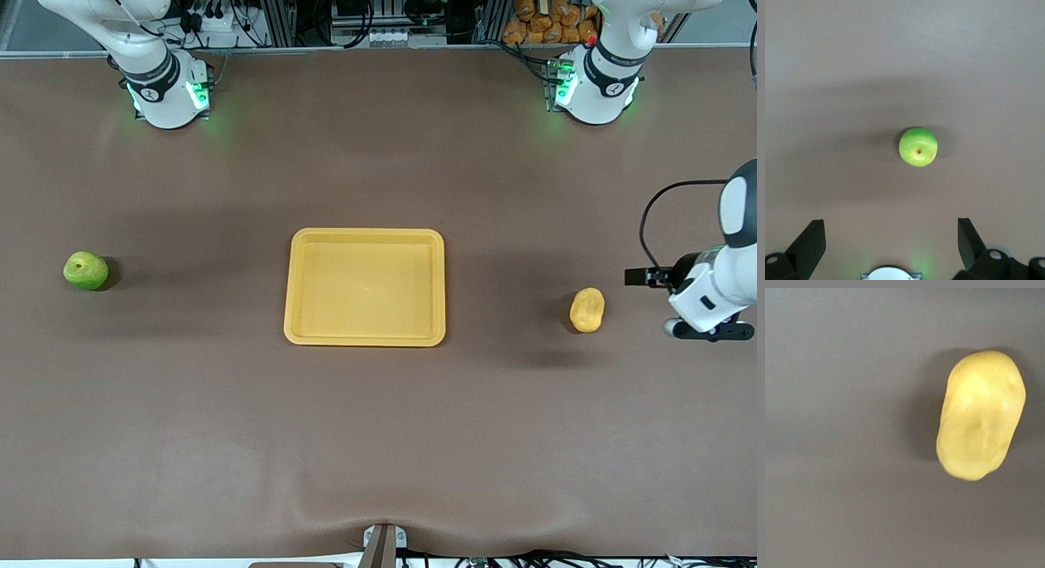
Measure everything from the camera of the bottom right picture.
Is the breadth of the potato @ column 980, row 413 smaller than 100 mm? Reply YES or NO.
YES
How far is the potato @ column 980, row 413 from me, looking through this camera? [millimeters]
around 266 mm
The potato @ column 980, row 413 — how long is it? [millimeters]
around 91 mm
